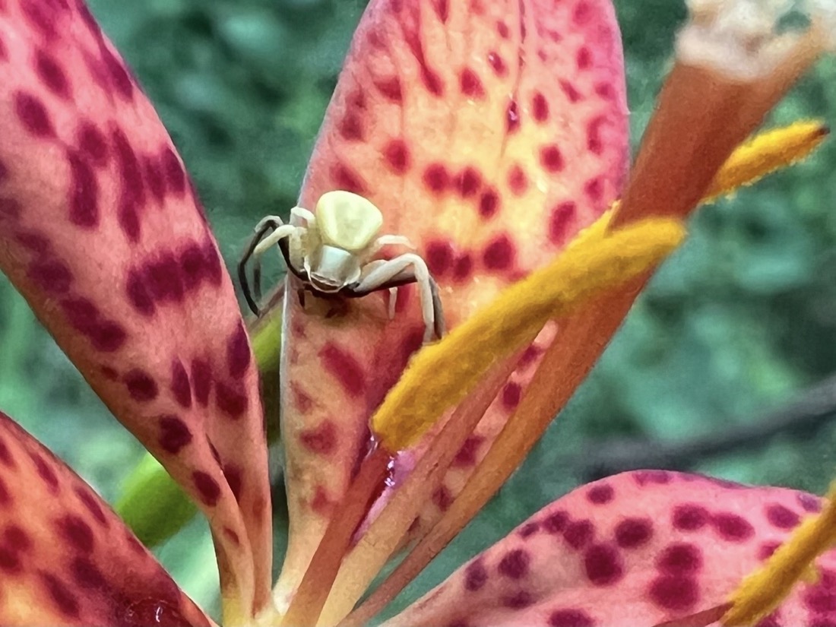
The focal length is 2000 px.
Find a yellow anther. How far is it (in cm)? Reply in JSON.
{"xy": [517, 322], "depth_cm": 7.3}
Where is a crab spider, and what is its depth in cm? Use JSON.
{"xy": [342, 256], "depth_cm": 8.7}
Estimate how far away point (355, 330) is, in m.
0.09
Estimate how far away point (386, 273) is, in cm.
8.8
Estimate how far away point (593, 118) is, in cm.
9.6
